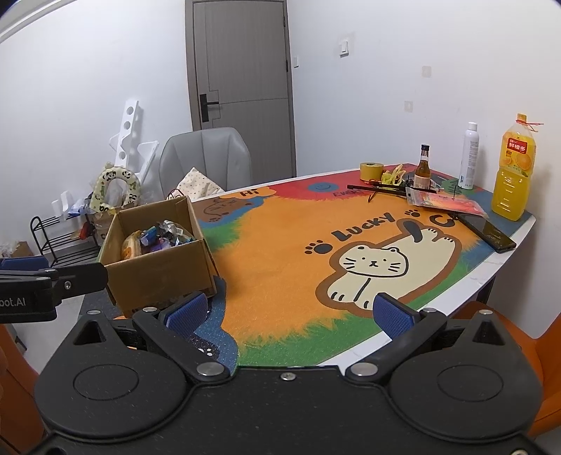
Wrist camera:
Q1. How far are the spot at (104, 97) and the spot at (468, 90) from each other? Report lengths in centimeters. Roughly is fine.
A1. approx. 235 cm

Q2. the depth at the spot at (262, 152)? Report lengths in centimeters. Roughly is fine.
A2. approx. 229 cm

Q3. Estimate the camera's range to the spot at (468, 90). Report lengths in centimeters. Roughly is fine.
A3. approx. 71 cm

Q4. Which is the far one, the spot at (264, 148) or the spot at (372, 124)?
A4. the spot at (264, 148)

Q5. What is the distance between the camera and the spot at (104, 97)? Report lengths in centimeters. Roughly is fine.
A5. approx. 151 cm

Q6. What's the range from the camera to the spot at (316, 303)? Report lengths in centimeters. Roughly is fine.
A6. approx. 36 cm

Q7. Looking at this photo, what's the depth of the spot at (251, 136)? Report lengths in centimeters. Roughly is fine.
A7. approx. 219 cm

